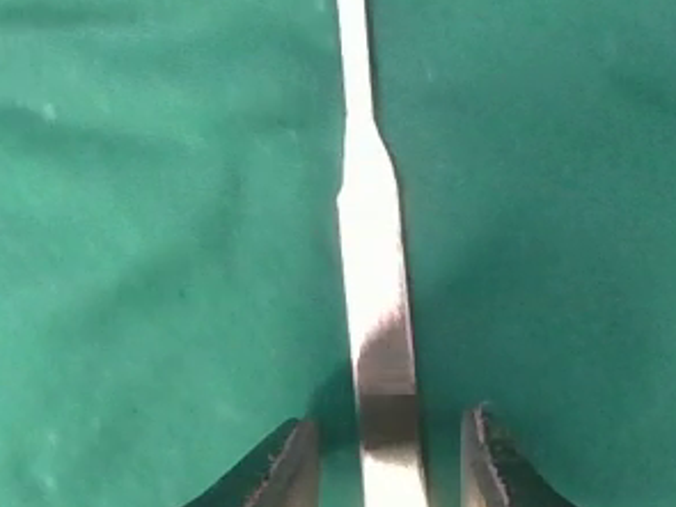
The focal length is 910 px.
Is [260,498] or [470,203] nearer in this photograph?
[260,498]

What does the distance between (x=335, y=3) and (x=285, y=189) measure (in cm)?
2.9

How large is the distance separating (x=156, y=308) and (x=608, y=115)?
3.06 inches

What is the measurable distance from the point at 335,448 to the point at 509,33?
0.072 meters

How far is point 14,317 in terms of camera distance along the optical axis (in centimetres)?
15.7

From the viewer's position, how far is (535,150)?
0.135m

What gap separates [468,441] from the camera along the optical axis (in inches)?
5.18

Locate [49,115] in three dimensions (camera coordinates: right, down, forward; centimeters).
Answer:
(-4.5, -2.1, 14.7)

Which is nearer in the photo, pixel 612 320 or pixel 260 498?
pixel 260 498

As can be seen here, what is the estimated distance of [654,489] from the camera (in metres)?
0.143

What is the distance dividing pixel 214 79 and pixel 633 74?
0.062m

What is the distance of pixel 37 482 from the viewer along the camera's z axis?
6.43 inches

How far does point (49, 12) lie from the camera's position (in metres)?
0.143

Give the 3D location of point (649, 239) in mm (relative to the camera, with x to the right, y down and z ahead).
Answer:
(47, -2, 134)

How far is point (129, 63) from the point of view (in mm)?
143

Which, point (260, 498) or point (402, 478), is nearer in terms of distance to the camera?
point (260, 498)

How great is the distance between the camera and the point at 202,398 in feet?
0.505

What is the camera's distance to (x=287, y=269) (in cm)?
14.6

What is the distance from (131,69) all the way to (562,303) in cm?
7.5

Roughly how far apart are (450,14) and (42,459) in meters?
0.103

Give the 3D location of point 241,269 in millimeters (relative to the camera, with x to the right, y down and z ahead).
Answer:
(-15, 3, 148)
